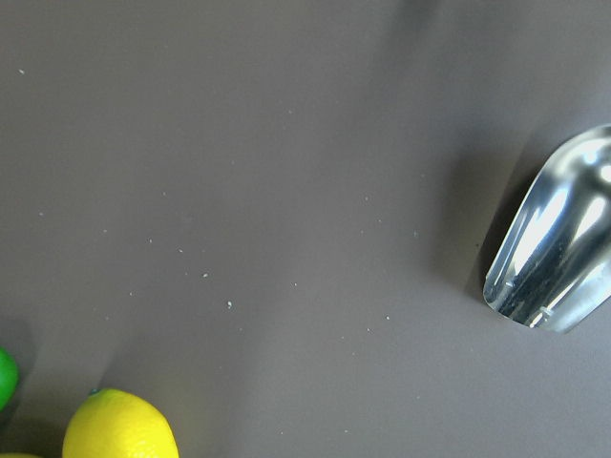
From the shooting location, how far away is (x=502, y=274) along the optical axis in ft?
1.000

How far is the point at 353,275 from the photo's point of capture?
32.0 cm

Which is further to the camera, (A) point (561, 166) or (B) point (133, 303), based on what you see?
(B) point (133, 303)

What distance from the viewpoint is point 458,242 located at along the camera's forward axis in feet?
1.056

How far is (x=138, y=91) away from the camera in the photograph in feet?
1.033

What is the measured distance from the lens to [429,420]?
322mm

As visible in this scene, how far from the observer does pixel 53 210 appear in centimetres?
31.4

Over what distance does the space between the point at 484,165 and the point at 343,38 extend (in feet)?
0.451

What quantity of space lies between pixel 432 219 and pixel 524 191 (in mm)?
71

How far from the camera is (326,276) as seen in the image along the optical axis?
31.9 cm

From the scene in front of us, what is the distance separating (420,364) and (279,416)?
0.110 metres

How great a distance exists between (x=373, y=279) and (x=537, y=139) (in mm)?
157

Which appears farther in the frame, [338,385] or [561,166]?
[338,385]

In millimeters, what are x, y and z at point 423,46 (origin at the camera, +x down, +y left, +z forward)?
(-131, -84, 319)

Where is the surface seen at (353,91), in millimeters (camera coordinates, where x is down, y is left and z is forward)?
(-98, -34, 318)

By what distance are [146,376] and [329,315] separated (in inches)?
5.47

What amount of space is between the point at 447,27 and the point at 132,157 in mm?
246

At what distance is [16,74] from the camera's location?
313 mm

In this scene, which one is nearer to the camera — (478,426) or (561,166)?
(561,166)

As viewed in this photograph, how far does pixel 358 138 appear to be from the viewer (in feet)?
1.046

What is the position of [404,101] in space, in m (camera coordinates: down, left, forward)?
(-0.091, -0.071, 0.319)
